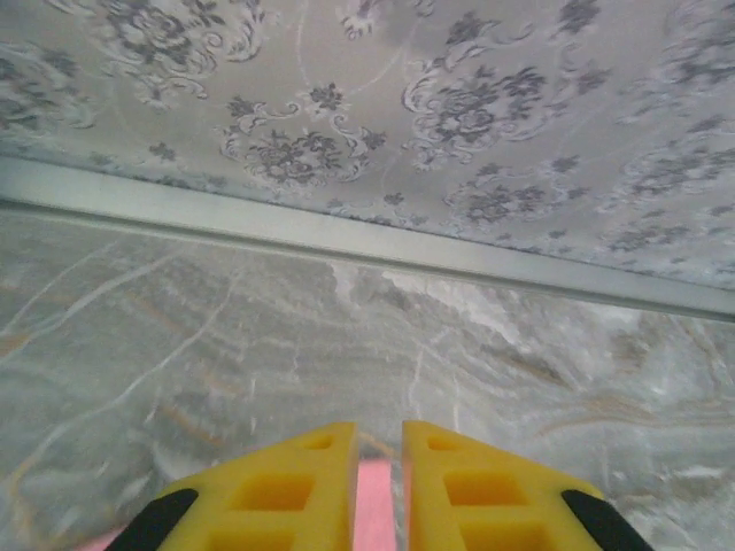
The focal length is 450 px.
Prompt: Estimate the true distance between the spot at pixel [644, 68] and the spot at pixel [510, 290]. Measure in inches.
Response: 6 in

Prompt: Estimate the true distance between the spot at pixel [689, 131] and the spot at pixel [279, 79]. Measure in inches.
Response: 7 in

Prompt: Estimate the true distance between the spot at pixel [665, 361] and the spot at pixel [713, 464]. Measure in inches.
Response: 3 in

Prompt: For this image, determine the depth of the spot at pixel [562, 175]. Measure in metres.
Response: 0.22 m

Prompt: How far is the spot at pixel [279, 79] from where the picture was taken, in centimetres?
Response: 16 cm

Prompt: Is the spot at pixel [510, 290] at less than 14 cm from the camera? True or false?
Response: false

